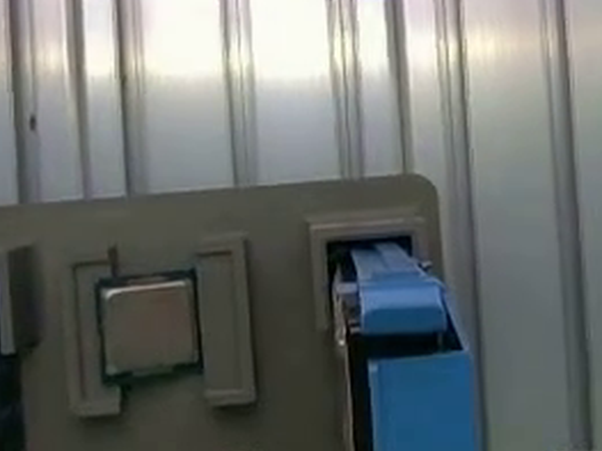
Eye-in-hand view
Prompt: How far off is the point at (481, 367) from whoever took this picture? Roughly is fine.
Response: Roughly 34 centimetres.

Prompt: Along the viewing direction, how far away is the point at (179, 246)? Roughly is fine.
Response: Roughly 33 centimetres.

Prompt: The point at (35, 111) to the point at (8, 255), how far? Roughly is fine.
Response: Roughly 6 centimetres.

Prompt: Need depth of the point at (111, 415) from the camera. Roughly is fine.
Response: Roughly 34 centimetres.

